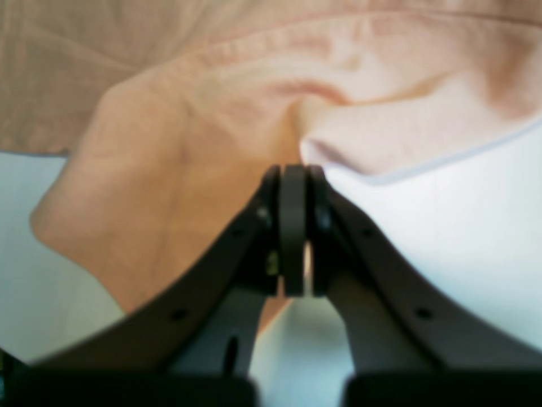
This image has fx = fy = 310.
**Question:** Of the surface at (235, 263) and the surface at (400, 17), is the latter farther from the camera?
**Answer:** Yes.

**Question:** From where this photo was taken, how far away is the surface at (456, 285) in m?
**Answer:** 0.107 m.

**Question:** Tell me the distance between the surface at (104, 216) and the surface at (456, 285). In m, please.
**Answer:** 0.182 m.

**Question:** What's the range from the camera to the surface at (62, 28) in m?
**Answer:** 0.213 m.

**Question:** What's the range from the camera to the surface at (104, 216) in m?
**Answer:** 0.188 m.

